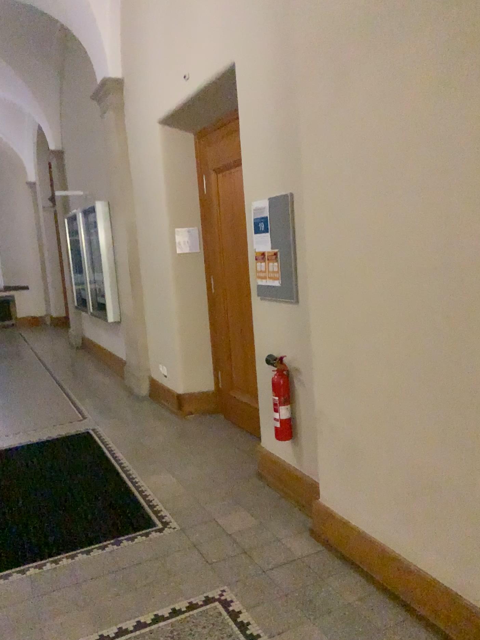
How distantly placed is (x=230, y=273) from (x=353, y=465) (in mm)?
2420

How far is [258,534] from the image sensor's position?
2.89 meters

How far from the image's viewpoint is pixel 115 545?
2892mm

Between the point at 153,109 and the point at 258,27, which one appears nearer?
the point at 258,27

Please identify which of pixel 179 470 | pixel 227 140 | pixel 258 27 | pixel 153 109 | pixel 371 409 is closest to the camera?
pixel 371 409

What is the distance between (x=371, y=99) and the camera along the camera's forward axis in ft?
6.91

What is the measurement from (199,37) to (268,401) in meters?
2.51

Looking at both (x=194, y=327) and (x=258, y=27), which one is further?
(x=194, y=327)

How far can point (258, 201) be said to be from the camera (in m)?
3.25

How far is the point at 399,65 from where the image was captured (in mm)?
1954

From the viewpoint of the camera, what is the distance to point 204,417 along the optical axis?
16.2 ft

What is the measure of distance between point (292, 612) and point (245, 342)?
7.67 feet

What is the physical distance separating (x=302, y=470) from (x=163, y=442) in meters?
1.52

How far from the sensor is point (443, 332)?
194cm

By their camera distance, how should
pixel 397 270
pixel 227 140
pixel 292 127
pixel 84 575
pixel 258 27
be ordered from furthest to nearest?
pixel 227 140, pixel 258 27, pixel 292 127, pixel 84 575, pixel 397 270

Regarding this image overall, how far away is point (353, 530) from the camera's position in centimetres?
257

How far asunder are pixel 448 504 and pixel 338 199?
1314 mm

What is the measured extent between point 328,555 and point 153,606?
860 mm

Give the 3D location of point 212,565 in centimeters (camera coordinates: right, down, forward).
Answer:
(-13, 119, 264)

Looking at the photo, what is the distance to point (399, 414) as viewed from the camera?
2203 mm

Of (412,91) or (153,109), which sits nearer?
(412,91)

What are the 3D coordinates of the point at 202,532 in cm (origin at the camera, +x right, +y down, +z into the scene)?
(-20, 115, 296)

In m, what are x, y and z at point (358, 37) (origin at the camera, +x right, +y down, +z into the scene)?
(0.47, -1.11, 2.14)
